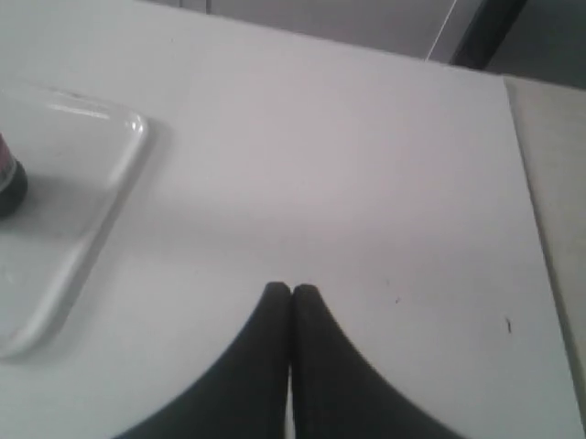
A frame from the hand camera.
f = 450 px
To reach the tray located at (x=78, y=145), the hand has to go left.
To line the gripper up with the dark bottle, it needs to move 23.5 centimeters to the left.
The forward offset of the tray from the gripper's fingertips along the gripper's pointing direction is 35.6 centimeters.
Ignoring sideways offset, the dark bottle is ahead of the fingertips along the gripper's pointing direction by 28.0 centimeters.
